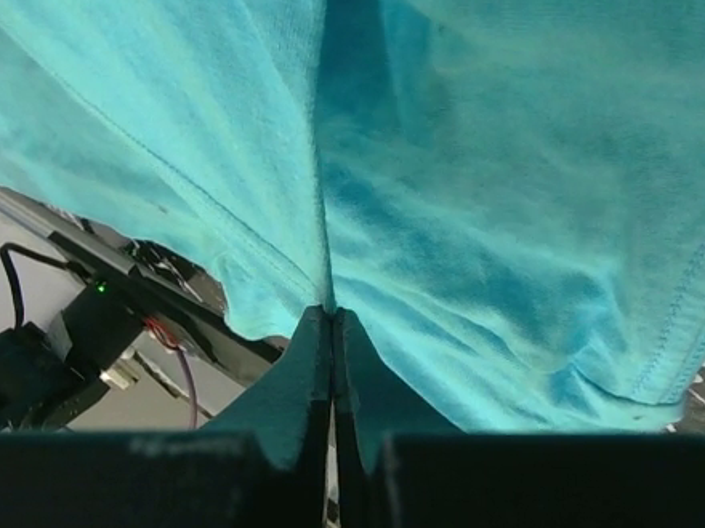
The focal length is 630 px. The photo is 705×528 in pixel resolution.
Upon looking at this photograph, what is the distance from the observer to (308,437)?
7.4cm

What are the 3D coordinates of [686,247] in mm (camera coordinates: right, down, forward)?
(61, -3, 115)

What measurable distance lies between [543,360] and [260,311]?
0.525ft

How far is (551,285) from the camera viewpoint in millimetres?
147

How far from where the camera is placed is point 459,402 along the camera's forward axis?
0.225 metres

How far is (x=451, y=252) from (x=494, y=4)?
7.2 centimetres

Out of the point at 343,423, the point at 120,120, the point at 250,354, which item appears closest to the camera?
the point at 343,423

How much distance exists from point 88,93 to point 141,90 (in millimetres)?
38

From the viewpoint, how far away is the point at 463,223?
15.1cm

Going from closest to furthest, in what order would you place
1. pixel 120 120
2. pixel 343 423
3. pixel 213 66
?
pixel 343 423 → pixel 213 66 → pixel 120 120

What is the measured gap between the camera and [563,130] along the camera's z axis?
0.375ft

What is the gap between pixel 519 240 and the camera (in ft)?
0.469

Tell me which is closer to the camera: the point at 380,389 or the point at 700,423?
the point at 380,389

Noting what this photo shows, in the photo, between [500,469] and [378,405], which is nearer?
[500,469]

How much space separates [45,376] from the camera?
19.00 inches

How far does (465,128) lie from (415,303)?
0.241 feet

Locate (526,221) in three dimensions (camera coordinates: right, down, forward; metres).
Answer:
(0.038, -0.009, 0.138)

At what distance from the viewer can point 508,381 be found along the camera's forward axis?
19.1 centimetres

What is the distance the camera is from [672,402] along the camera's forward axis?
0.504ft

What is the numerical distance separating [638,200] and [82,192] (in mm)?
326

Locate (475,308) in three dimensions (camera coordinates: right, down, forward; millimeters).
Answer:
(32, 11, 166)

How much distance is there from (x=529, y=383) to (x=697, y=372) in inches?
1.94
